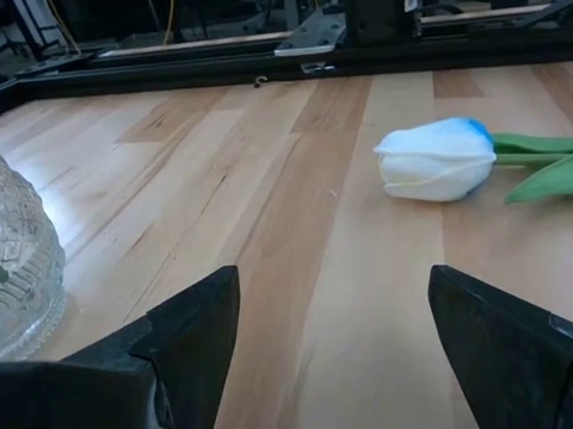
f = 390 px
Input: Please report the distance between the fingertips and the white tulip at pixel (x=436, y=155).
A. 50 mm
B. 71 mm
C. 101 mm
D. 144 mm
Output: B
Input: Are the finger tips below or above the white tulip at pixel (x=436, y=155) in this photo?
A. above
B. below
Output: B
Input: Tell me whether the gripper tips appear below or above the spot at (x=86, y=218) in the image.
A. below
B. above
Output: A
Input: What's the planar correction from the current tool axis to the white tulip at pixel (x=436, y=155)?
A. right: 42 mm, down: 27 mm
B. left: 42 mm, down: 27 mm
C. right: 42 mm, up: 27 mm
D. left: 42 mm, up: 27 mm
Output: C
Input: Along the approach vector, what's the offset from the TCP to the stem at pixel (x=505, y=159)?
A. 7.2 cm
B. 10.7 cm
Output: A
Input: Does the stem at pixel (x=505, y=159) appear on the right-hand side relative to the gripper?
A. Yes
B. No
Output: A
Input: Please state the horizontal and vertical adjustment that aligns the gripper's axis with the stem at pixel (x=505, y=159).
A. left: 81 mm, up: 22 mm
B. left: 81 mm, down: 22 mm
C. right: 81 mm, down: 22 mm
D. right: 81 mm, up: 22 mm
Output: D
